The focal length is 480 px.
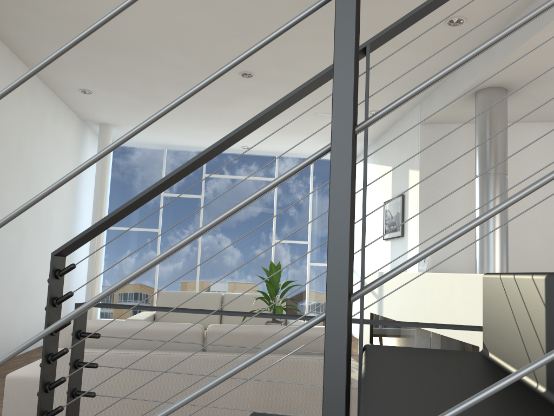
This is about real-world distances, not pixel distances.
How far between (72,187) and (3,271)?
65.2 inches

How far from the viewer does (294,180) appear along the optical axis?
6.75 m

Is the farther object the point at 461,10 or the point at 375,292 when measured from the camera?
the point at 375,292

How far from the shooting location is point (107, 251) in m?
6.40

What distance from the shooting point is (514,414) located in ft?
1.80

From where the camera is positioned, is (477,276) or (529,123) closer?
(477,276)

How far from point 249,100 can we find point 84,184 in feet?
7.82

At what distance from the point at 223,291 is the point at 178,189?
4.96ft

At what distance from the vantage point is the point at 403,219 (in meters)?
4.67

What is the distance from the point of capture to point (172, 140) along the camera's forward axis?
6128mm

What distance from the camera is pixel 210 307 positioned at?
4.69 meters

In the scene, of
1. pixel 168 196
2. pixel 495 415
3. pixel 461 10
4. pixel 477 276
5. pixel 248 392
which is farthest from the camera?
pixel 168 196

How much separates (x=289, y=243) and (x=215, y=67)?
328 cm

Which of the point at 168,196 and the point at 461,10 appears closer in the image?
the point at 461,10

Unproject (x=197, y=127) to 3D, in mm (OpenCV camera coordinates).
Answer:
(-907, -1069, 5488)

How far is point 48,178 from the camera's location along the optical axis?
14.9 ft

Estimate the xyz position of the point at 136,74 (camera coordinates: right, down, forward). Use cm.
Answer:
(-119, -123, 404)

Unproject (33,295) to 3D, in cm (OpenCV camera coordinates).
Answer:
(-220, 68, 434)

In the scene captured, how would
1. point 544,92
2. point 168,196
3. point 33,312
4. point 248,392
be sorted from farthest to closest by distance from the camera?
point 168,196, point 33,312, point 544,92, point 248,392

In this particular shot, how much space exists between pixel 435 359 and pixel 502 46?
9.15 feet

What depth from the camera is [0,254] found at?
3693 mm

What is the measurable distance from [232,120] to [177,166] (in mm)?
1705

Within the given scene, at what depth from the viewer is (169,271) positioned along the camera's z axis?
6.46 metres
